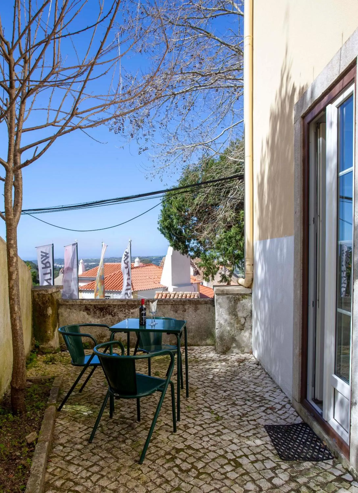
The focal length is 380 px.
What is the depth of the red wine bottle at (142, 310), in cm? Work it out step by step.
Edge pixels: (142, 298), (142, 326)
Actual size: about 28.2 cm
Apparent size = 326 - 298 = 28 px
Depth = focal length * actual size / apparent size = 380 * 28.2 / 28 = 382.7 cm
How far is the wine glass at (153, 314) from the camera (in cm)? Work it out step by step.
Edge pixels: (154, 301), (153, 326)
Actual size: about 27.4 cm
Apparent size = sqrt((154 - 153)^2 + (326 - 301)^2) = 25 px
Depth = focal length * actual size / apparent size = 380 * 27.4 / 25 = 416.5 cm
